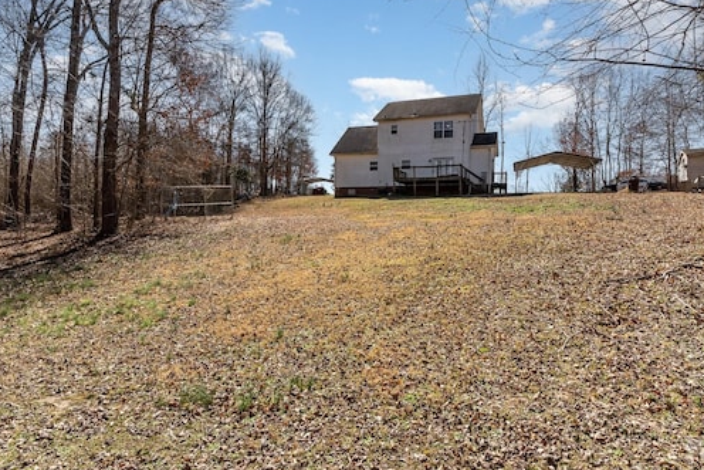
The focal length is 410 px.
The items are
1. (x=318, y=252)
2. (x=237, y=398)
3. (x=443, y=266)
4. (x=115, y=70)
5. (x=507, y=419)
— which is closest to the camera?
(x=507, y=419)

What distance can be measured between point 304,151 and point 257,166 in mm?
6083

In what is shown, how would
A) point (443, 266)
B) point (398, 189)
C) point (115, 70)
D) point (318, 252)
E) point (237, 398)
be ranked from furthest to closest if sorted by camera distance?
1. point (398, 189)
2. point (115, 70)
3. point (318, 252)
4. point (443, 266)
5. point (237, 398)

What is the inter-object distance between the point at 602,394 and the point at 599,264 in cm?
326

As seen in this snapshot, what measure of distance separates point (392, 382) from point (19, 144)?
1640cm

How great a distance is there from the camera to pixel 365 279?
7010 mm

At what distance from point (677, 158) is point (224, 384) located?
96.5 ft

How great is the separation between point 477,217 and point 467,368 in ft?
25.9

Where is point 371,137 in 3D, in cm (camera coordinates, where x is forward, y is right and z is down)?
(2860, 141, -686)

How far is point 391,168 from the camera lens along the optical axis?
86.2 ft

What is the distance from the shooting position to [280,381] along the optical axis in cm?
430

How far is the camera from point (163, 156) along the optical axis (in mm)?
13518

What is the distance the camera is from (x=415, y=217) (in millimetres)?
12889

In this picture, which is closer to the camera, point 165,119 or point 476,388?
point 476,388

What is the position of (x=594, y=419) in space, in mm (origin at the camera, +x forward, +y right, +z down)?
(3104, 1856, 1406)

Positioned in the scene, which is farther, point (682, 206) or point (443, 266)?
point (682, 206)

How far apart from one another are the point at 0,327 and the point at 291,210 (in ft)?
49.1

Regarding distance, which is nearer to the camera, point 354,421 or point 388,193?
point 354,421

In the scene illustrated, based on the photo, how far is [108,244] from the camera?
11.7 m

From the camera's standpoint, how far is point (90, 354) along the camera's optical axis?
539 cm

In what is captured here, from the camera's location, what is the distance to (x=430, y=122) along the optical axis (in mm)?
24729

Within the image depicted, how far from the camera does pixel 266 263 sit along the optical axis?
28.8 feet

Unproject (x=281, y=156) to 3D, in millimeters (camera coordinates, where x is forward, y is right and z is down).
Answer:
(41160, -6799, -7763)
